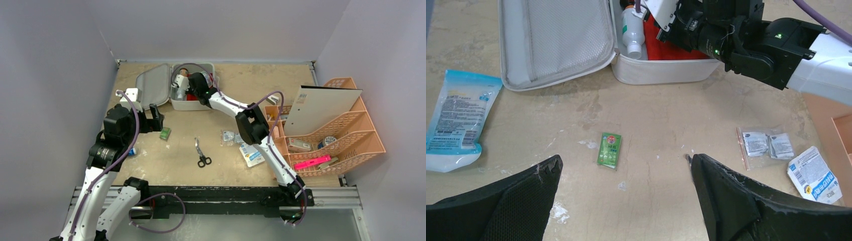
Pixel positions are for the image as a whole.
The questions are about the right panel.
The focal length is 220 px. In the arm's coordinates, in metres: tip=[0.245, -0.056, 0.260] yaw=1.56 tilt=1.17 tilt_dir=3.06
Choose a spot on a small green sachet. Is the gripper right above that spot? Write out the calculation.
Small green sachet: pixel (609, 149)
Spot straight below the gripper: (613, 182)
Offset right in the picture ≈ -0.010 m
Offset up in the picture ≈ 0.053 m
Picture right, in the arm's axes = (cos(yaw), sin(yaw)) = (cos(1.56), sin(1.56)) = (0.011, 1.000)
Picture up, in the arm's axes = (-sin(yaw), cos(yaw)) = (-1.000, 0.011)
Move = offset right × picture right + offset up × picture up = -0.010 × (0.011, 1.000) + 0.053 × (-1.000, 0.011) = (-0.053, -0.009) m
Target = tip + move = (0.245, -0.056) + (-0.053, -0.009) = (0.192, -0.065) m
Distance to move = √((-0.053)² + (-0.009)²) = 0.054 m
Lined up (within 0.02 m)? 0.054 ≥ 0.02, so no
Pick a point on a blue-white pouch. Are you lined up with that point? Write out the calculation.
Blue-white pouch: pixel (458, 118)
Spot straight below the gripper: (613, 182)
Offset right in the picture ≈ -0.259 m
Offset up in the picture ≈ 0.096 m
Picture right, in the arm's axes = (cos(yaw), sin(yaw)) = (cos(1.56), sin(1.56)) = (0.011, 1.000)
Picture up, in the arm's axes = (-sin(yaw), cos(yaw)) = (-1.000, 0.011)
Move = offset right × picture right + offset up × picture up = -0.259 × (0.011, 1.000) + 0.096 × (-1.000, 0.011) = (-0.099, -0.258) m
Target = tip + move = (0.245, -0.056) + (-0.099, -0.258) = (0.146, -0.314) m
Distance to move = √((-0.099)² + (-0.258)²) = 0.276 m
Lined up (within 0.02 m)? 0.276 ≥ 0.02, so no
